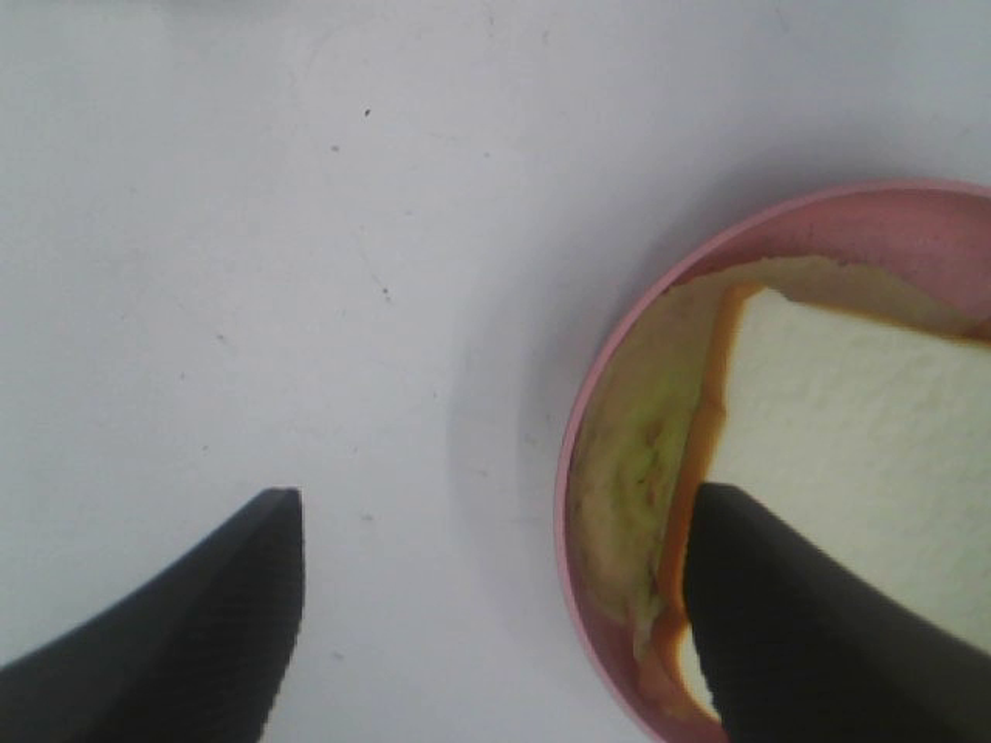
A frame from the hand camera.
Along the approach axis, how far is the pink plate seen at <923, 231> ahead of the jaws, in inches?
5.2 inches
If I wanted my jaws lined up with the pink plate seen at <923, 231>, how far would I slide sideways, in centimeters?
right 13.4 centimeters
